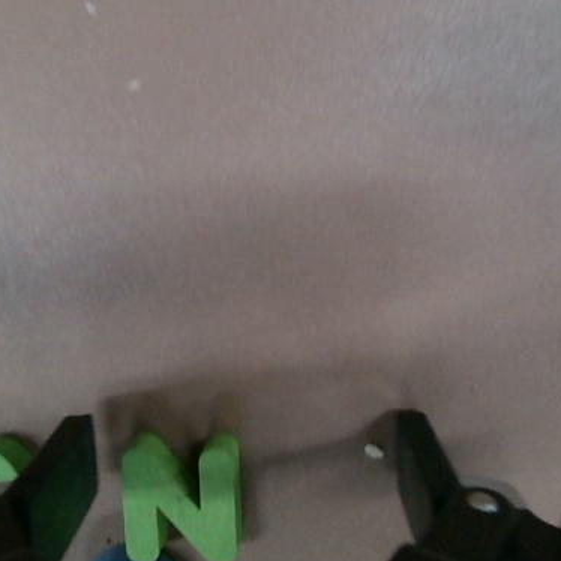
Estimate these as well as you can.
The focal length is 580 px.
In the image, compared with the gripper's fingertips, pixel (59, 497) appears lower.
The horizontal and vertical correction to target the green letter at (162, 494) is 20mm to the left and 9mm down.
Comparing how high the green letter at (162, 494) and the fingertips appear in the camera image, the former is lower.
